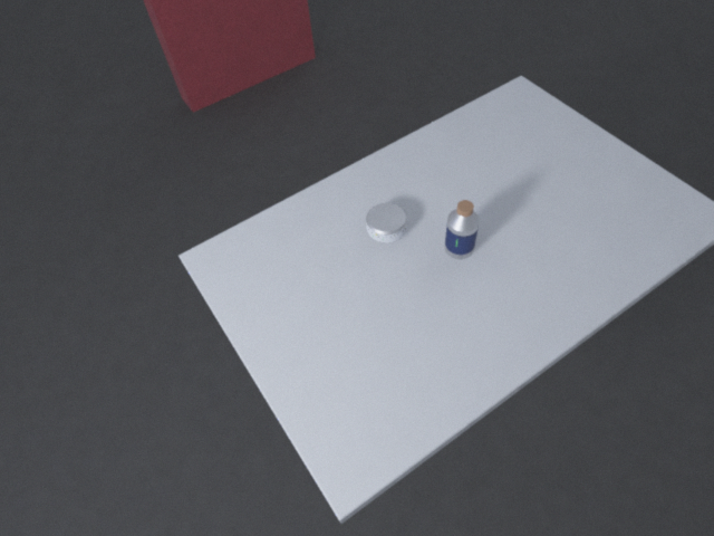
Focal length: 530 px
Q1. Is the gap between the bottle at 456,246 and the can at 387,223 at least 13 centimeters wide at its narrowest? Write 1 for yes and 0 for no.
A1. 0

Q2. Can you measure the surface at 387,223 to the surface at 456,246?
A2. 15 centimeters

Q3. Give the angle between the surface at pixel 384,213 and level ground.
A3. 0 deg

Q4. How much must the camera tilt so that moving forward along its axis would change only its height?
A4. 36 deg

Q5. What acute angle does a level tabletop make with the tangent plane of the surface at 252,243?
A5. 0 deg

